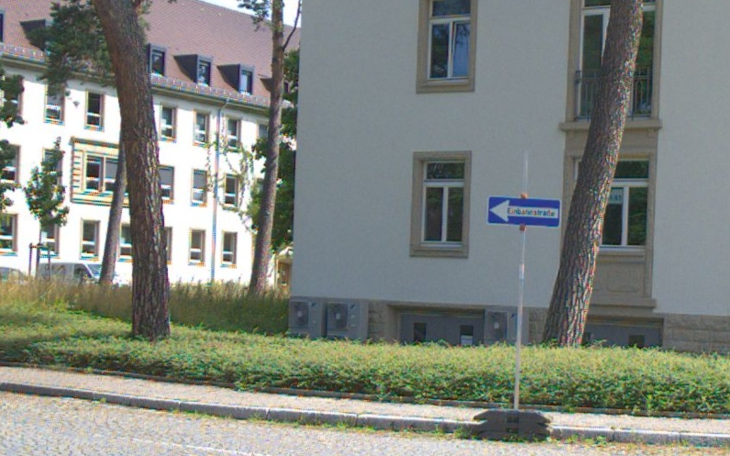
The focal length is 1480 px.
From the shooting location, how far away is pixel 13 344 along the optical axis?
21.9m

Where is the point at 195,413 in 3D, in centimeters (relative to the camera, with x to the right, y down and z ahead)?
(-195, 205, 1723)

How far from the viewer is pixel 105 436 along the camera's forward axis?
13.9m

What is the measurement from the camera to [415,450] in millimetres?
13611

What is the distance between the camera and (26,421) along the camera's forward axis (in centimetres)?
1497

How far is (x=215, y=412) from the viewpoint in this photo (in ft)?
56.2

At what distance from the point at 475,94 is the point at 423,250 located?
11.6 feet

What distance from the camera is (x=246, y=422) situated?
16.3 meters

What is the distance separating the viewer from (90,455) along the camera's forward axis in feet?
40.6

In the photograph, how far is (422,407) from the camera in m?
17.4

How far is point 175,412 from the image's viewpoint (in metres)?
17.4

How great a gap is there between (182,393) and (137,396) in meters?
0.68

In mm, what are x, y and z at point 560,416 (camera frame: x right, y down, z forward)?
(2251, 2062, 16901)

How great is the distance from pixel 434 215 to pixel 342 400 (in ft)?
65.1

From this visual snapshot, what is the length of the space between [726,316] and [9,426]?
18060 mm

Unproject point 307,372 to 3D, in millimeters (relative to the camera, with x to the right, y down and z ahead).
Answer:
(-723, 1738, 18786)
